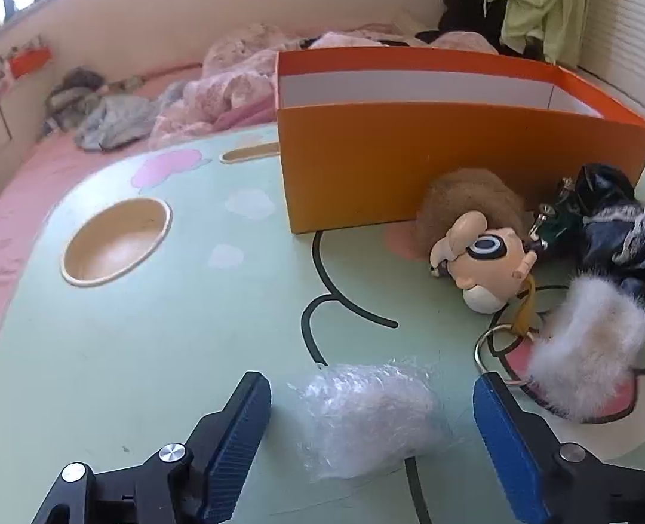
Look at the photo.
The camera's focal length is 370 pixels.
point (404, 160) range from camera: 0.152 meters.
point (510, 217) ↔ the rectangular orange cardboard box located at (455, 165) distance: 0.036 meters.
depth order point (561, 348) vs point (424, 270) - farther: Point (424, 270).
